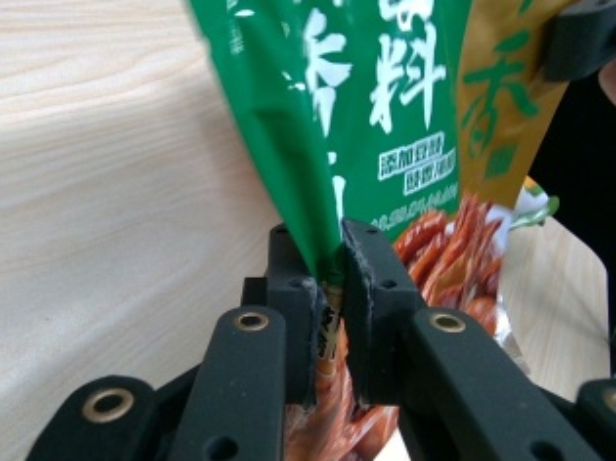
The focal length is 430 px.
Input: What's the distance from my viewpoint to the spot at pixel (69, 79)?
A) 8.9 inches
B) 5.2 inches
Output: A
Input: camera to the spot at pixel (220, 260) distance pls
A) 3.8 inches
B) 1.8 inches
C) 7.8 inches
Output: C
Input: How far into the scene is the spot at pixel (8, 112), counting from the camera?
A) 27.1 inches
B) 14.3 inches
C) 7.6 inches
D) 4.0 inches
Output: C
